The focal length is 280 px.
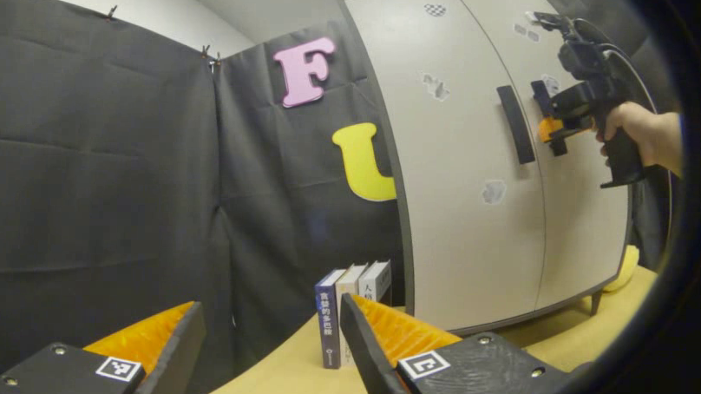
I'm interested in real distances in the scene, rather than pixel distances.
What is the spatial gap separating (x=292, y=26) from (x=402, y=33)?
241.3 centimetres

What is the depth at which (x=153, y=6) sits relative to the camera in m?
1.002

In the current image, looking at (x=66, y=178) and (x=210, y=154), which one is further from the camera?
(x=210, y=154)

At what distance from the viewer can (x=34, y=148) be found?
0.349 m

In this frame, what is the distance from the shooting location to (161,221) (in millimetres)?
768

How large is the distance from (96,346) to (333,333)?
0.552 m

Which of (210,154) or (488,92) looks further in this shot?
(210,154)

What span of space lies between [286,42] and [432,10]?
91.2cm

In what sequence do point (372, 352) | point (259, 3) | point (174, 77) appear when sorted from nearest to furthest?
point (372, 352), point (174, 77), point (259, 3)

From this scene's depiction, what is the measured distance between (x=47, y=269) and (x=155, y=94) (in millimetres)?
816

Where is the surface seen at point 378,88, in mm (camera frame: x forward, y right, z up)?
(434, 56, 202)

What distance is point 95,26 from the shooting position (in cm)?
48.8

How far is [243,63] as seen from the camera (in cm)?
108.3

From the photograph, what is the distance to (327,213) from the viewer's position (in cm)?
101.1

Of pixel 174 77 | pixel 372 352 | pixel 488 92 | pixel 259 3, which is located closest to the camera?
pixel 372 352

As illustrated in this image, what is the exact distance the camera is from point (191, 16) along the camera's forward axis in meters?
1.354

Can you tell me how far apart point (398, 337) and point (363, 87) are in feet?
3.405

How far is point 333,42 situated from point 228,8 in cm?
162.2

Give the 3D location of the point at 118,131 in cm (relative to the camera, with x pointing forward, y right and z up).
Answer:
(63.1, -72.6, 22.7)

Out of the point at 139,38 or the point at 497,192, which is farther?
the point at 139,38

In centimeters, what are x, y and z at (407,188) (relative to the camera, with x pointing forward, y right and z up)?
(43.6, 9.1, 1.3)

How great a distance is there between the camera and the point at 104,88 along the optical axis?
0.568m

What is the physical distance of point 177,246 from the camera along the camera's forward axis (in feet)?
2.673
